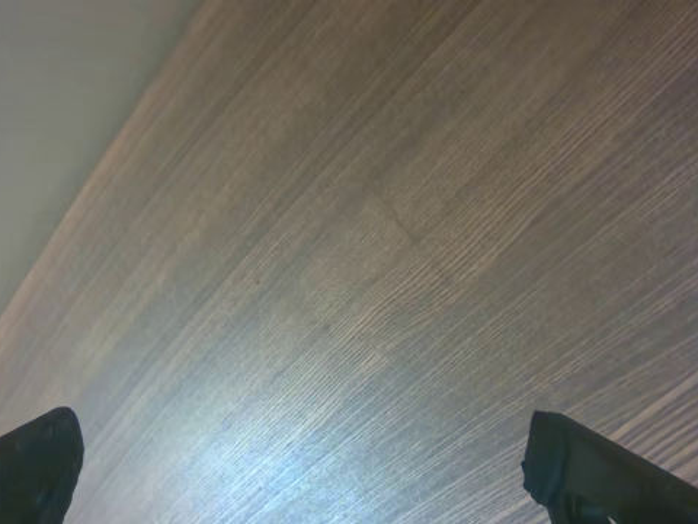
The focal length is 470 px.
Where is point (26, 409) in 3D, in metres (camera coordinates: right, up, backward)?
(-0.384, -0.177, -0.529)

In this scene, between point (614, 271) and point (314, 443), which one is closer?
point (614, 271)

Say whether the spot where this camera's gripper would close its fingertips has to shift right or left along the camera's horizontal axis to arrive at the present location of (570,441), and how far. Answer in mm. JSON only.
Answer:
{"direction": "right", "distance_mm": 47}

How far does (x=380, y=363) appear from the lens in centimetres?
35.2

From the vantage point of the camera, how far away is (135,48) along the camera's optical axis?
47.3 centimetres

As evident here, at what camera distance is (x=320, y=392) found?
0.37 meters

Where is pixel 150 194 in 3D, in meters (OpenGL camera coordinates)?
(-0.207, 0.070, -0.475)

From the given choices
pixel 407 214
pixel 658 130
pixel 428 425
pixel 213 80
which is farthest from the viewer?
pixel 213 80

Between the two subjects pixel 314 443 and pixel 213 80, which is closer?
pixel 314 443

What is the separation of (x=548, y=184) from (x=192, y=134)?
32.7 cm

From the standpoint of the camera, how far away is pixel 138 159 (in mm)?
488

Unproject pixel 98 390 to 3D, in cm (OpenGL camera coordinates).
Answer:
(-26.6, -13.7, -47.9)

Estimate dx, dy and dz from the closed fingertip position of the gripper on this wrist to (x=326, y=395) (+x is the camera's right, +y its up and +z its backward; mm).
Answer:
(-10, -69, -273)

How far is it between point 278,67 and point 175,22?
6.03 inches

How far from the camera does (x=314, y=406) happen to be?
37.0 cm

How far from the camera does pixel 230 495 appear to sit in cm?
39.5

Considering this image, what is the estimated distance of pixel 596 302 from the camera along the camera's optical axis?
0.979 feet

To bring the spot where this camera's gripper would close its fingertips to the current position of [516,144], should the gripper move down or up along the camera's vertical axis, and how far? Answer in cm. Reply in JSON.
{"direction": "up", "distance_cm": 11.4}

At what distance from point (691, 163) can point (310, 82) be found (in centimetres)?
27.6

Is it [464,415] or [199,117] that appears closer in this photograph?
[464,415]

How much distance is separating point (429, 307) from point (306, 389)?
0.12 m

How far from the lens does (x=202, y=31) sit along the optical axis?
0.47m

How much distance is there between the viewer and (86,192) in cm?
52.1

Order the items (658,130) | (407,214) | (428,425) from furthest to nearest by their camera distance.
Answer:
(407,214), (428,425), (658,130)

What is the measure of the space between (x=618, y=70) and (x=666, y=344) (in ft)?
0.55

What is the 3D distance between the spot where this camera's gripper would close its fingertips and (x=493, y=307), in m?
0.25

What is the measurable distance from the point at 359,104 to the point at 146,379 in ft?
1.07
